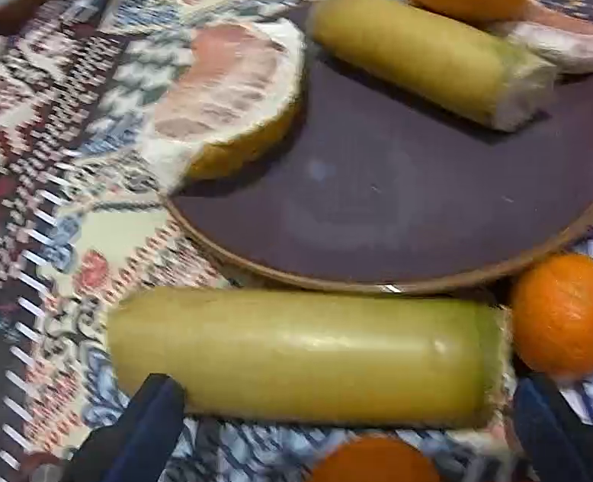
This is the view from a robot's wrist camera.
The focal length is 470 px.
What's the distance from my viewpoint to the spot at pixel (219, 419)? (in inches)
roughly 5.3 in

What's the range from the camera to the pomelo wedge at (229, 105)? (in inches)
roughly 6.7 in

